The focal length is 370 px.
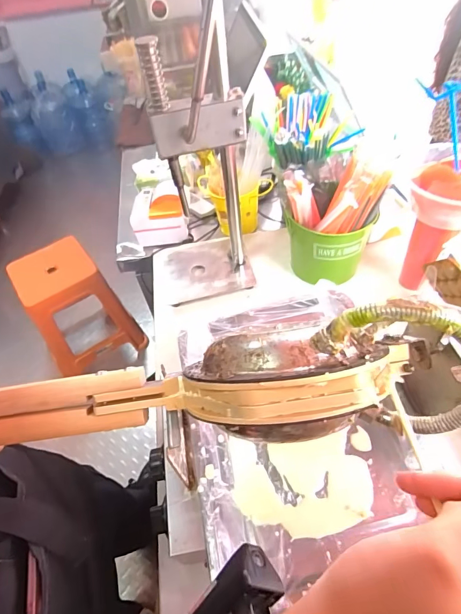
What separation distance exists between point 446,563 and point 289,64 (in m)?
1.15

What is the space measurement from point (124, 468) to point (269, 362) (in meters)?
1.22

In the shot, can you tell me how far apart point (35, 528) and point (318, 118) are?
2.690ft

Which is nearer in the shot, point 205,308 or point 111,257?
point 205,308

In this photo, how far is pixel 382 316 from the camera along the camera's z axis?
0.26m

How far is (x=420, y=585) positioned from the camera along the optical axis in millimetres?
148

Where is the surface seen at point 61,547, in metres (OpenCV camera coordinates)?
(-0.173, 0.247, 0.380)

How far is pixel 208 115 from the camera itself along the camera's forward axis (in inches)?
20.33

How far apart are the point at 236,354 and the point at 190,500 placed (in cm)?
21.5

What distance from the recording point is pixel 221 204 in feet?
2.62

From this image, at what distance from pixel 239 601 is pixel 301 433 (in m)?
0.12

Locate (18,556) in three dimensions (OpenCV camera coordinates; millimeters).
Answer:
(-197, 233, 344)

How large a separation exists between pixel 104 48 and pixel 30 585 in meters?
1.88

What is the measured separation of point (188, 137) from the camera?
50.7cm

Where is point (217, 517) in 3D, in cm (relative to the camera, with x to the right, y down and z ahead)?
(-1.3, 21.9, 38.4)

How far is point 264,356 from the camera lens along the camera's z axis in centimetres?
29.5

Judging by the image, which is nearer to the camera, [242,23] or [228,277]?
[228,277]

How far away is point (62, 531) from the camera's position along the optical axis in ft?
1.27

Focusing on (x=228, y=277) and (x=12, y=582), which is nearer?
(x=12, y=582)

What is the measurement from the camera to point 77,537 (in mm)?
409

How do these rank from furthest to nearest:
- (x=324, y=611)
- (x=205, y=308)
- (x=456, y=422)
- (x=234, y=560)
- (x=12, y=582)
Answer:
(x=205, y=308) → (x=12, y=582) → (x=456, y=422) → (x=234, y=560) → (x=324, y=611)

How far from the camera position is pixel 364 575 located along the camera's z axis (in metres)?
0.16

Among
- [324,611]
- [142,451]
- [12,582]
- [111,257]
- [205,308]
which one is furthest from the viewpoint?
[111,257]
